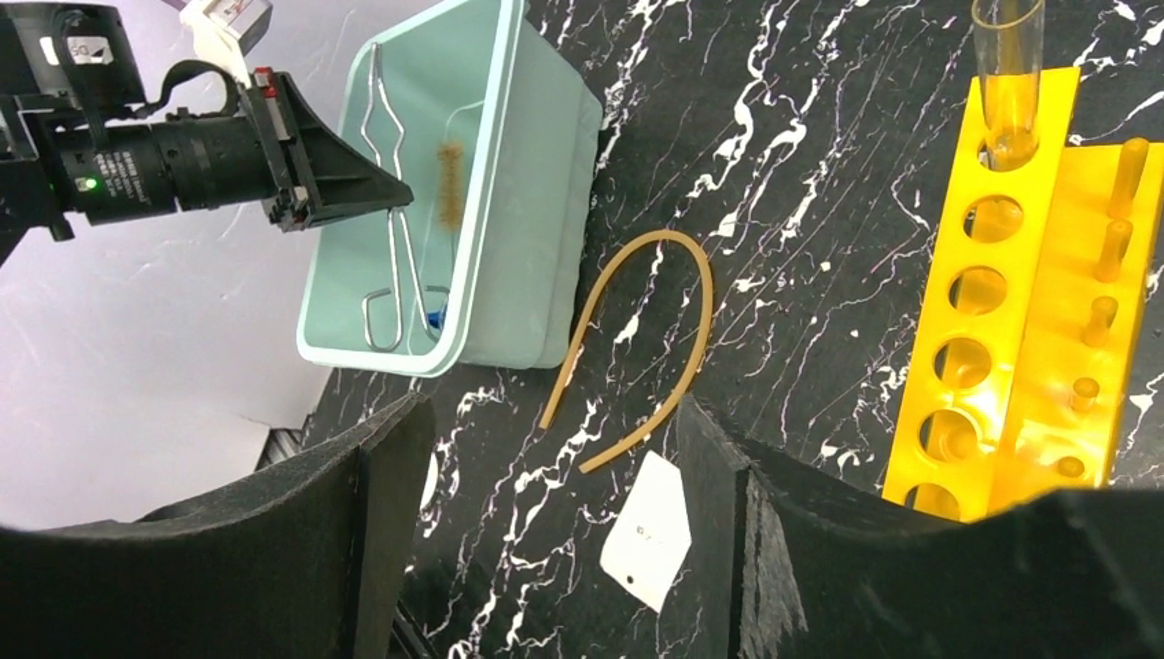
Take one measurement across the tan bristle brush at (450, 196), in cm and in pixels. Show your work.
Real span ≈ 8.9 cm
Edges: (450, 142), (450, 231)
Apparent span = 231 - 142 = 89 px
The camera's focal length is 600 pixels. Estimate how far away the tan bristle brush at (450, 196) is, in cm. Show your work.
Depth = focal length · real span / apparent span = 600 · 8.9 / 89 = 60.0 cm
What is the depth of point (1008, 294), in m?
0.244
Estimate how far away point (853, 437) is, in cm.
35.5
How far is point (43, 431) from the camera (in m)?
0.618
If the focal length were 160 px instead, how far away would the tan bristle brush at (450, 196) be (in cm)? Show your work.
Depth = focal length · real span / apparent span = 160 · 8.9 / 89 = 16.0 cm
